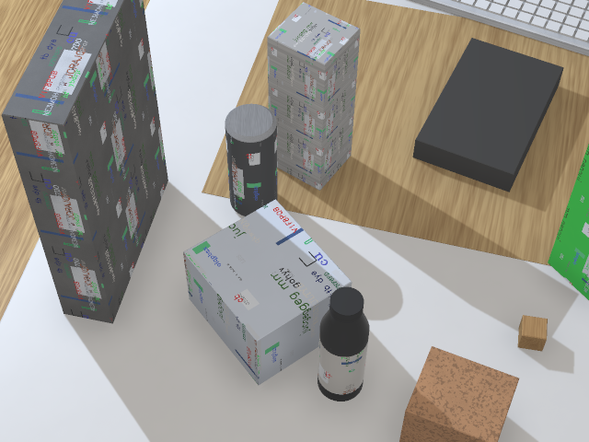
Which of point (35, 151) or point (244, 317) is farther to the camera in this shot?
point (244, 317)

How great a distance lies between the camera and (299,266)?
1.028 m

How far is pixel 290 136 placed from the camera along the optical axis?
115.6 centimetres

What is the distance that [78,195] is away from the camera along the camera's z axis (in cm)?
91.9

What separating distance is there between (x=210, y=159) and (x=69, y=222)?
29.6cm

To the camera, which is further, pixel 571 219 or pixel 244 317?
pixel 571 219

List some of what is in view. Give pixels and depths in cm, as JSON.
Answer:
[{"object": "can", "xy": [251, 157], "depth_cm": 108.5}]

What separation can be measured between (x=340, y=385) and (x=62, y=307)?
300 millimetres

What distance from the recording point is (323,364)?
99.5cm

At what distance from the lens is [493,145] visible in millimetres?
1195

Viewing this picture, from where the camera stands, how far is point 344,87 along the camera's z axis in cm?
110.9

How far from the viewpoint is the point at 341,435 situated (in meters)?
1.014

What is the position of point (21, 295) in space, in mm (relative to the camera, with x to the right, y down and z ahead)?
(-286, 78, 1108)

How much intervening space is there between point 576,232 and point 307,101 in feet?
0.998

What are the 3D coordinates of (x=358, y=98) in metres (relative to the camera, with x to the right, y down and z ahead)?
(0.078, -0.148, 1.282)

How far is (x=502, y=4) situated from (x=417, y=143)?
0.281 metres

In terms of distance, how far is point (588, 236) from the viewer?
105.2 cm

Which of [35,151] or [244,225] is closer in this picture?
[35,151]
